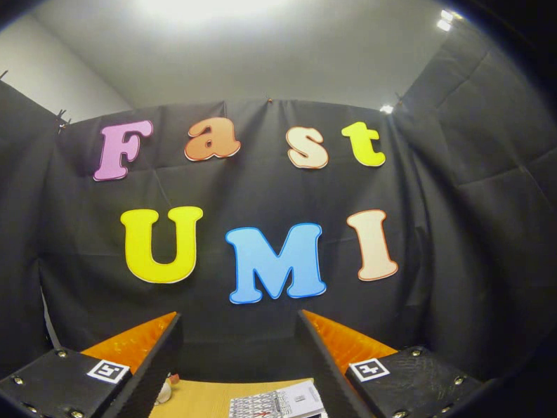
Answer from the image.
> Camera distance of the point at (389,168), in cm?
Around 89.7 cm
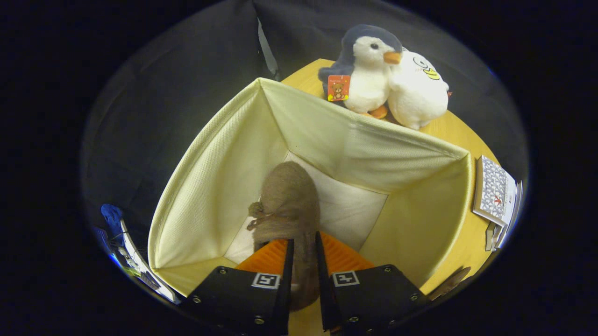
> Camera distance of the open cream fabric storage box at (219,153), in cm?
Around 11.4 cm
